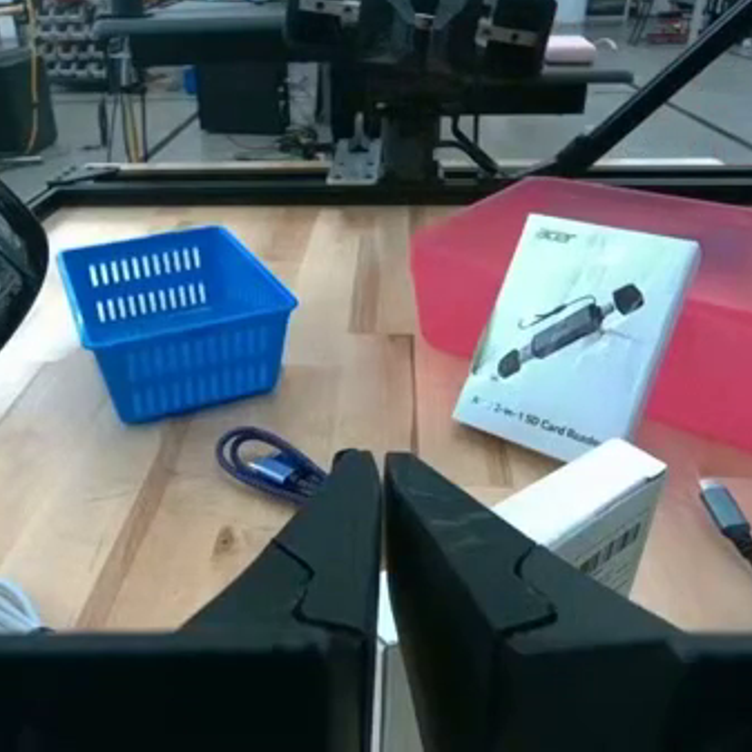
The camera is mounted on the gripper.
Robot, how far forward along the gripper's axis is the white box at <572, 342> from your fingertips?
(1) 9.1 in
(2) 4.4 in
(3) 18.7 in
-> 1
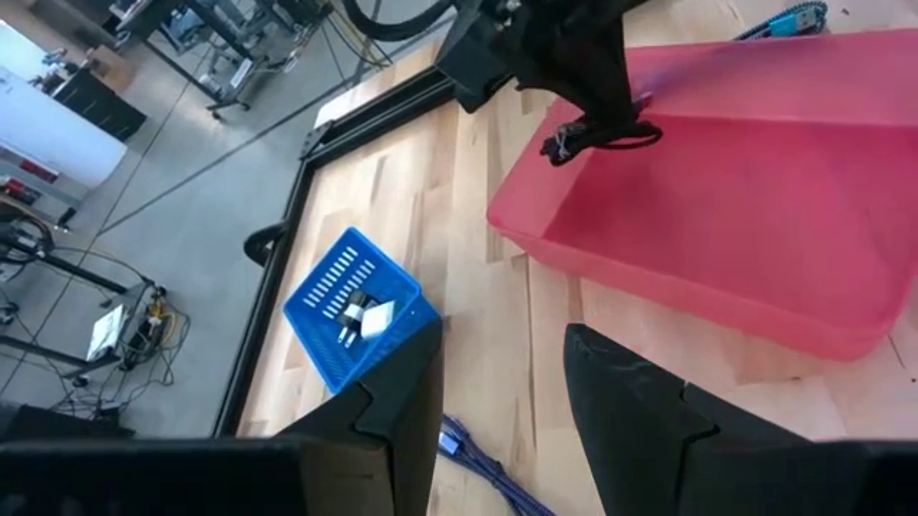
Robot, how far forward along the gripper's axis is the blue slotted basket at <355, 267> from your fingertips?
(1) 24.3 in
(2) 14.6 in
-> 2
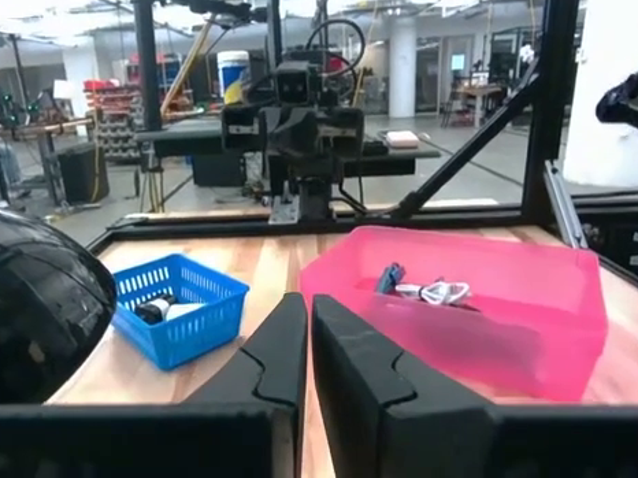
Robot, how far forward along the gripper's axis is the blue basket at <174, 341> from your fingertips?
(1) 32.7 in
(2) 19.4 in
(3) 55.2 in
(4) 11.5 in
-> 4
